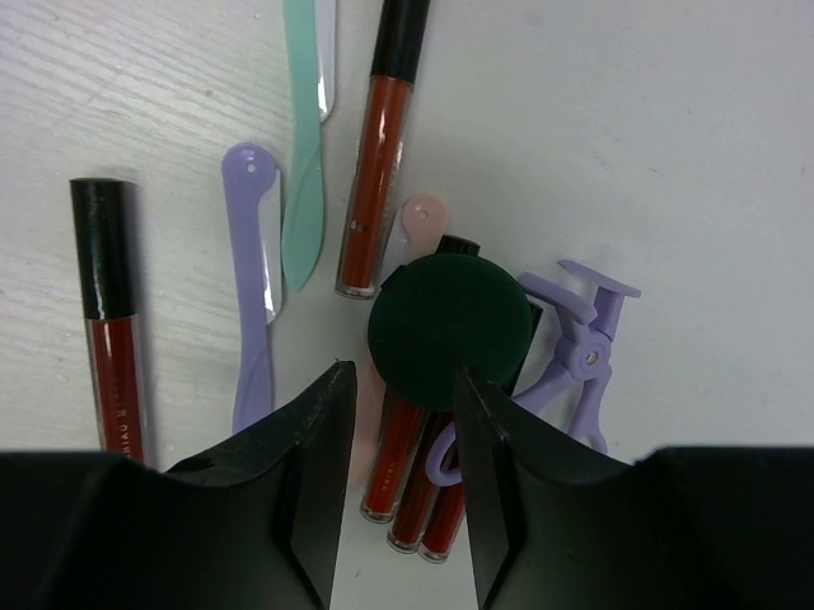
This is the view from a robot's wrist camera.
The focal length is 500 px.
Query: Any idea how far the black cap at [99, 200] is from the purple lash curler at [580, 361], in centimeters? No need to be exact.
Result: 15 cm
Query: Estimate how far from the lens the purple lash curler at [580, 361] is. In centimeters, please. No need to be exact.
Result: 17 cm
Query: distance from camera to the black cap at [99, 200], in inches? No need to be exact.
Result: 5 in
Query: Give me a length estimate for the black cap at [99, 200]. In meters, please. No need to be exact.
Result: 0.04 m
